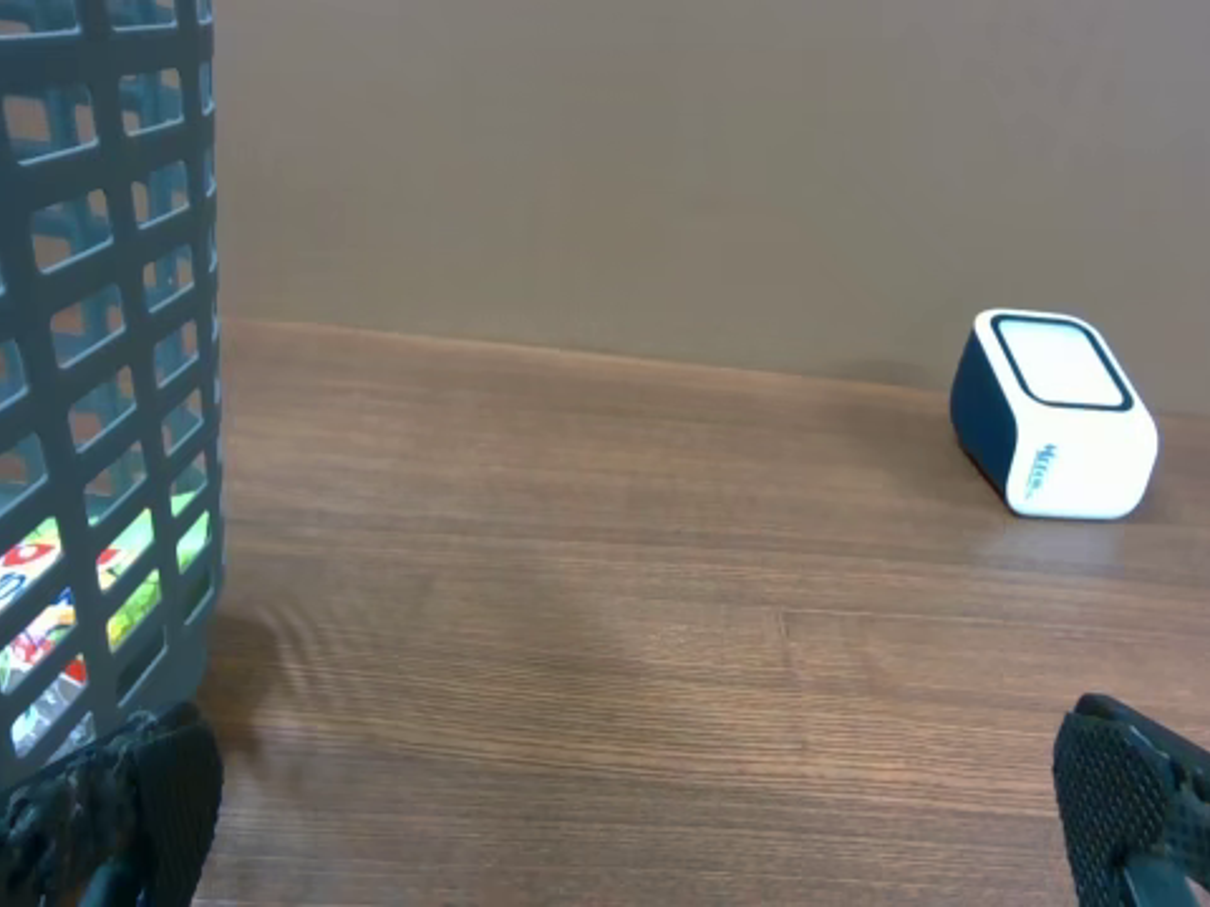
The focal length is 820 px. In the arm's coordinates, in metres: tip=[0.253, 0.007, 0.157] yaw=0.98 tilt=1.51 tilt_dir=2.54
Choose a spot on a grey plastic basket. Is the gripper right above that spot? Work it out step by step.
Grey plastic basket: pixel (26, 326)
Where the gripper would land: below the image
Offset right in the image ≈ -0.130 m
Offset up in the image ≈ 0.096 m
Image right, in the arm's axes = (cos(yaw), sin(yaw)) = (cos(0.98), sin(0.98)) = (0.557, 0.830)
Image up, in the arm's axes = (-sin(yaw), cos(yaw)) = (-0.830, 0.557)
Move = offset right · image right + offset up · image up = -0.130 · (0.557, 0.830) + 0.096 · (-0.830, 0.557) = (-0.152, -0.054) m
Target = tip + move = (0.253, 0.007) + (-0.152, -0.054) = (0.101, -0.047) m
Distance to move = √((-0.152)² + (-0.054)²) = 0.161 m
Lined up (within 0.02 m)? 0.161 ≥ 0.02, so no
